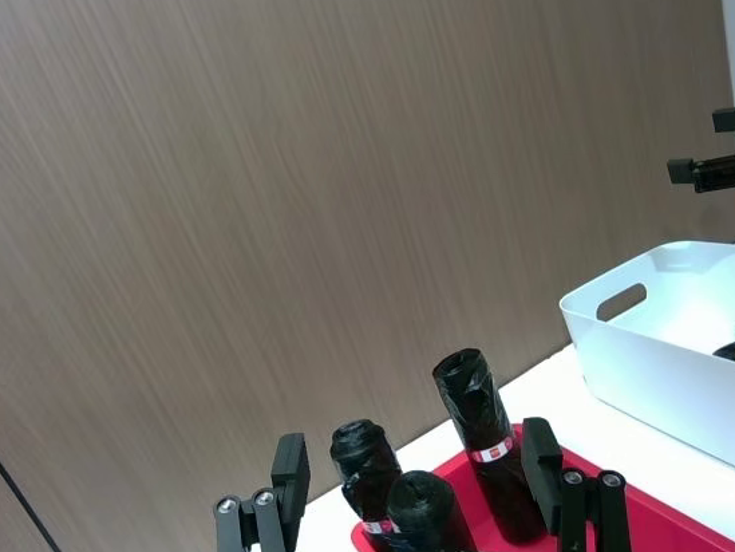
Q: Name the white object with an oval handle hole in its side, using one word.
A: Bin
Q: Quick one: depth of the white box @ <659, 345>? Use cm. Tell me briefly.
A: 43.3 cm.
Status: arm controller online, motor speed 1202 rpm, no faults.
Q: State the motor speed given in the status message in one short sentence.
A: The motor speed is 1202 rpm.
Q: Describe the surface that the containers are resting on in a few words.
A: A plain white tabletop
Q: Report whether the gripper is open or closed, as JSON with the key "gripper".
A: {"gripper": "open"}
